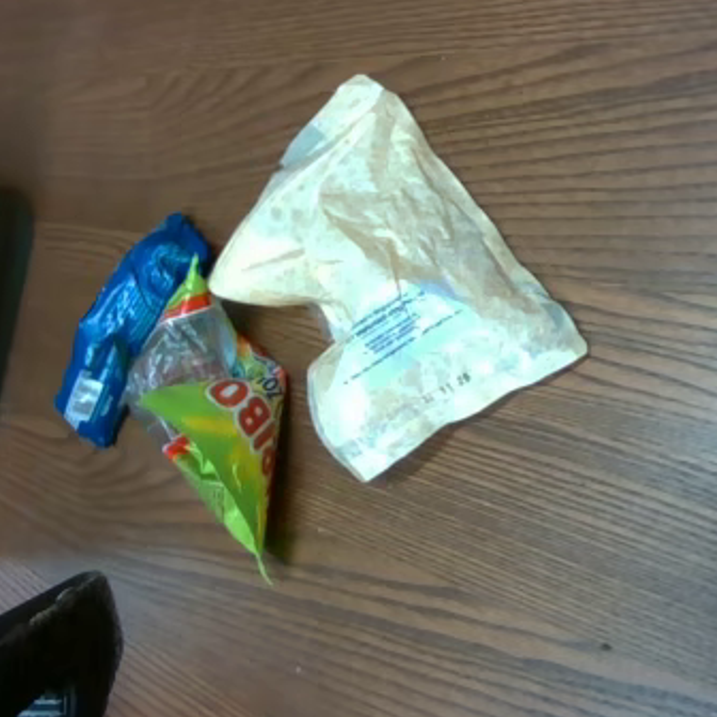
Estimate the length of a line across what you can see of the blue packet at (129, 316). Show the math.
True span ≈ 16.9 cm
Edge pixels: (73, 428), (181, 216)
Span in the image = √((181 - 73)² + (428 - 216)²) = 238 px
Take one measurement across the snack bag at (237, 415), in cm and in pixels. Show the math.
True span ≈ 8.0 cm
Edge pixels: (176, 464), (285, 378)
Span in the image = √((285 - 176)² + (464 - 378)²) = 139 px
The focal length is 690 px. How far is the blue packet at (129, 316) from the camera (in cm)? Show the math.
Depth = focal length × true span / span in the image = 690 × 16.9 / 238 = 49.0 cm
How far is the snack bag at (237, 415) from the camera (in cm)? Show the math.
Depth = focal length × true span / span in the image = 690 × 8.0 / 139 = 39.7 cm
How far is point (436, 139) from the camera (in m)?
0.387
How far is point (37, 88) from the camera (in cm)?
62.3
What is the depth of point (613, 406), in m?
0.321
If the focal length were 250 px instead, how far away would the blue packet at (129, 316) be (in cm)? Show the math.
Depth = focal length × true span / span in the image = 250 × 16.9 / 238 = 17.8 cm
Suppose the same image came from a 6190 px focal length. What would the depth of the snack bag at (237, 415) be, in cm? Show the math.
Depth = focal length × true span / span in the image = 6190 × 8.0 / 139 = 356.3 cm
